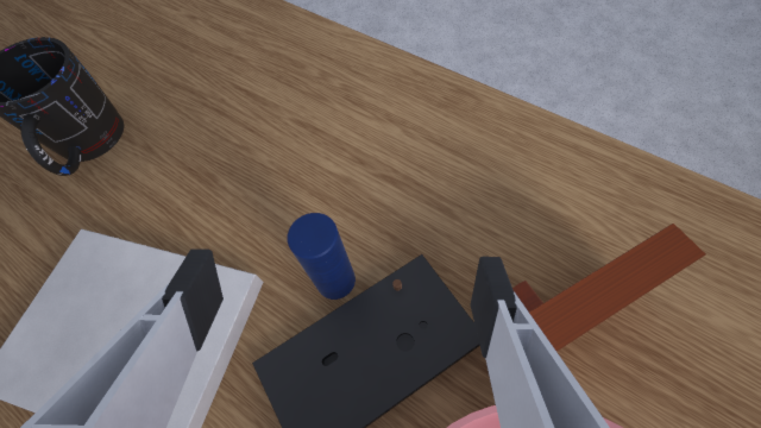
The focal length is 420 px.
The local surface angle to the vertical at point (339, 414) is 90 deg.
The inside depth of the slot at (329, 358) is 7mm.
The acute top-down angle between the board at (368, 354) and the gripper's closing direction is 34 deg.
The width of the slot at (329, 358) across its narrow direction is 7mm.
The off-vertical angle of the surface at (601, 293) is 90 deg.
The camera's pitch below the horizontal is 61 deg.
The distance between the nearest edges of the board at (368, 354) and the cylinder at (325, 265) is 8mm.
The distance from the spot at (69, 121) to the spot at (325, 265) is 291mm.
